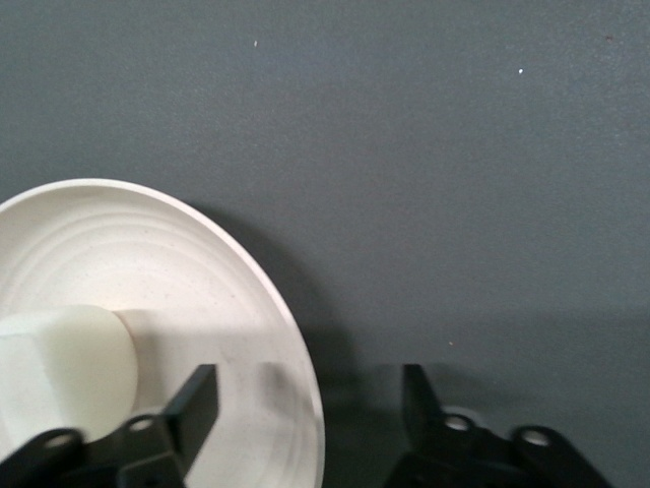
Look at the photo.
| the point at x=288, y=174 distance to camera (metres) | 0.167 |
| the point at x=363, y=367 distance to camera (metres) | 0.166 |
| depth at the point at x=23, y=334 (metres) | 0.138 |
